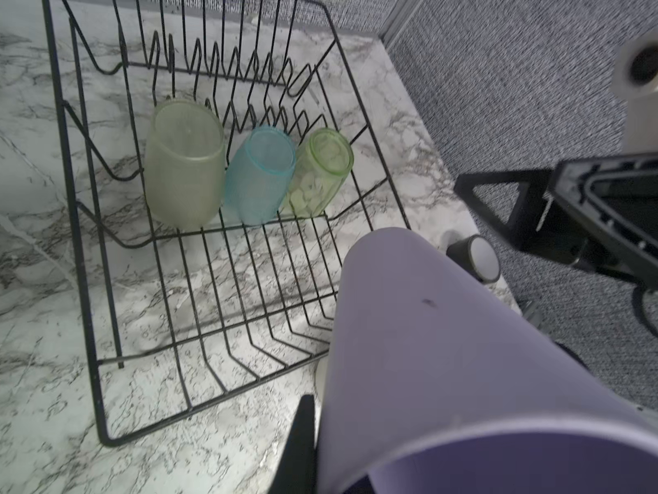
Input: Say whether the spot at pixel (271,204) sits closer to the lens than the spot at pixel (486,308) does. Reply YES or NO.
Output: NO.
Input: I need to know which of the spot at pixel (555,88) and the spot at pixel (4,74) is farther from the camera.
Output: spot at pixel (555,88)
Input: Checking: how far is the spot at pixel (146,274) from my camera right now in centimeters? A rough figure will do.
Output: 30
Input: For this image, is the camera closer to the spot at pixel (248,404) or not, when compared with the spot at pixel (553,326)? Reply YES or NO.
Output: YES.
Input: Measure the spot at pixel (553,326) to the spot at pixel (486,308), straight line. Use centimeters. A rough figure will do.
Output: 76
